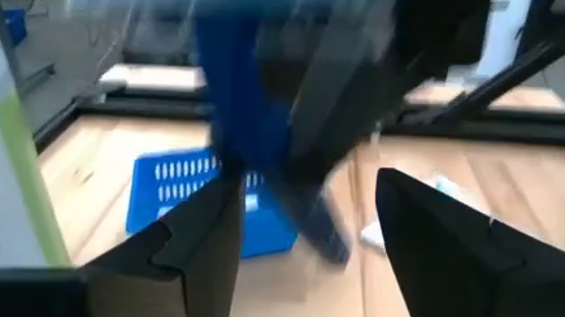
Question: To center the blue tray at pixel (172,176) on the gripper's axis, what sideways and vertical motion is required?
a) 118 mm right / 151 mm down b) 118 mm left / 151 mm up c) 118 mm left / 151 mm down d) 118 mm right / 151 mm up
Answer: c)

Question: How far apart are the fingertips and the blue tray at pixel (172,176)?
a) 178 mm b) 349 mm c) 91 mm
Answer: b)

